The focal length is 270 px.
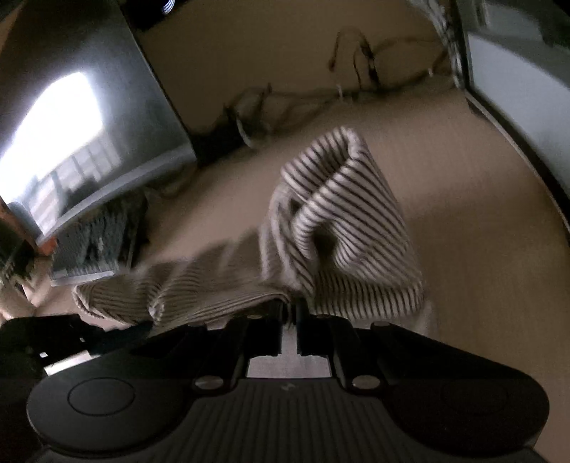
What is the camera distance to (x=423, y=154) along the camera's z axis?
0.871 feet

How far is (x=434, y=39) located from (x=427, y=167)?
0.238 m

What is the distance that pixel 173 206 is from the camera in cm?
42.2

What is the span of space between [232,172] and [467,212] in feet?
1.094

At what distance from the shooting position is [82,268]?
1.307 ft

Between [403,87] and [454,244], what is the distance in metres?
0.298

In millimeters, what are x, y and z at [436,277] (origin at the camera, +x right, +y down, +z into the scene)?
(115, 26, 179)

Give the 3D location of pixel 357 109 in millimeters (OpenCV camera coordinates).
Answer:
(115, -216, 375)

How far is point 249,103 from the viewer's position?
40.5 centimetres

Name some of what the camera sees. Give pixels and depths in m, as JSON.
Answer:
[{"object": "keyboard", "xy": [93, 246], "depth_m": 0.402}, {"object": "dark monitor", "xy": [89, 142], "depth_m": 0.290}, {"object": "tan desk", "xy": [481, 214], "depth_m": 0.191}]

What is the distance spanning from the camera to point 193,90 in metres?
0.403

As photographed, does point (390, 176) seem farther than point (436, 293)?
Yes

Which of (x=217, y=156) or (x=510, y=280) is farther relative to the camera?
(x=217, y=156)

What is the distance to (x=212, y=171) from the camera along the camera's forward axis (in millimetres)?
436

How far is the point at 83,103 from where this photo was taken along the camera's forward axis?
0.241 metres

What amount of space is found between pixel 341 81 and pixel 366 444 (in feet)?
1.477

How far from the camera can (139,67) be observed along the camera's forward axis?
20.7 cm

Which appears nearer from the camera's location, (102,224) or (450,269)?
(450,269)
